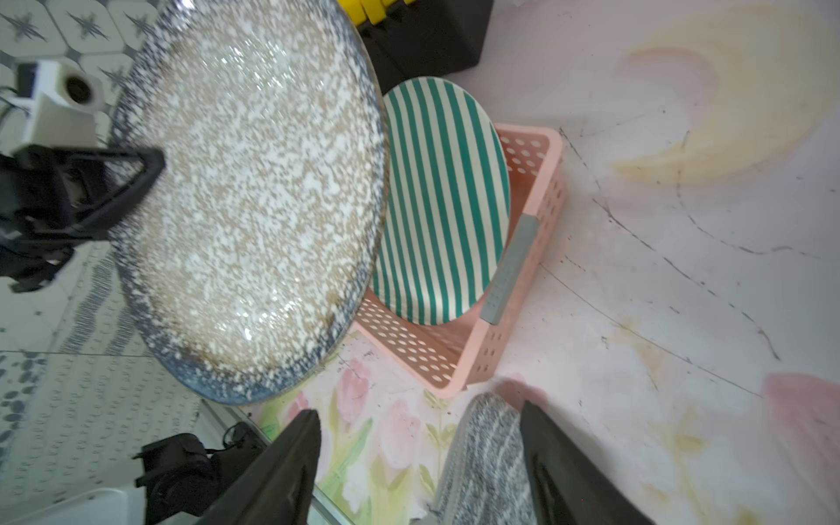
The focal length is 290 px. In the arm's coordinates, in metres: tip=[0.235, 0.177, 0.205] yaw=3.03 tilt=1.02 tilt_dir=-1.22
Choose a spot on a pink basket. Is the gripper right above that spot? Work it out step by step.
Pink basket: at (450, 354)
Where the gripper would land: (559, 404)
Error right in the image: about -0.098 m
Error up in the image: about 0.042 m
Image right, in the arm's axes = (cos(yaw), sin(yaw)) = (cos(3.03), sin(3.03)) = (-0.994, 0.111)
Image up, in the arm's axes = (-sin(yaw), cos(yaw)) = (-0.111, -0.994)
Move = error right * image right + error up * image up = -0.098 * (-0.994, 0.111) + 0.042 * (-0.111, -0.994) = (0.093, -0.053) m
New position = tip + move = (0.235, 0.177) + (0.093, -0.053) = (0.328, 0.124) m
Length of the move = sqrt(0.093^2 + (-0.053)^2) = 0.107 m
Lined up (within 0.02 m)? 0.107 >= 0.02, so no
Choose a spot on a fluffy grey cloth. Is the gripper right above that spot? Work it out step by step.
Fluffy grey cloth: at (482, 495)
Where the gripper would land: (559, 404)
Error right in the image: about -0.060 m
Error up in the image: about -0.061 m
Image right, in the arm's axes = (cos(yaw), sin(yaw)) = (cos(3.03), sin(3.03)) = (-0.994, 0.111)
Image up, in the arm's axes = (-sin(yaw), cos(yaw)) = (-0.111, -0.994)
Move = error right * image right + error up * image up = -0.060 * (-0.994, 0.111) + (-0.061) * (-0.111, -0.994) = (0.066, 0.054) m
New position = tip + move = (0.235, 0.177) + (0.066, 0.054) = (0.301, 0.231) m
Length of the move = sqrt(0.066^2 + 0.054^2) = 0.085 m
Lined up (within 0.02 m)? 0.085 >= 0.02, so no
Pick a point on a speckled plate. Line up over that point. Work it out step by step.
Speckled plate: at (246, 245)
Where the gripper would land: (559, 404)
Error right in the image: about -0.140 m
Error up in the image: about 0.094 m
Image right, in the arm's axes = (cos(yaw), sin(yaw)) = (cos(3.03), sin(3.03)) = (-0.994, 0.111)
Image up, in the arm's axes = (-sin(yaw), cos(yaw)) = (-0.111, -0.994)
Move = error right * image right + error up * image up = -0.140 * (-0.994, 0.111) + 0.094 * (-0.111, -0.994) = (0.129, -0.109) m
New position = tip + move = (0.235, 0.177) + (0.129, -0.109) = (0.364, 0.068) m
Length of the move = sqrt(0.129^2 + (-0.109)^2) = 0.169 m
Already lined up (within 0.02 m)? 0.169 >= 0.02, so no
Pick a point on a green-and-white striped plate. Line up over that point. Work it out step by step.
Green-and-white striped plate: at (444, 237)
Where the gripper would land: (559, 404)
Error right in the image: about -0.078 m
Error up in the image: about 0.148 m
Image right, in the arm's axes = (cos(yaw), sin(yaw)) = (cos(3.03), sin(3.03)) = (-0.994, 0.111)
Image up, in the arm's axes = (-sin(yaw), cos(yaw)) = (-0.111, -0.994)
Move = error right * image right + error up * image up = -0.078 * (-0.994, 0.111) + 0.148 * (-0.111, -0.994) = (0.061, -0.156) m
New position = tip + move = (0.235, 0.177) + (0.061, -0.156) = (0.296, 0.021) m
Length of the move = sqrt(0.061^2 + (-0.156)^2) = 0.168 m
Already lined up (within 0.02 m)? 0.168 >= 0.02, so no
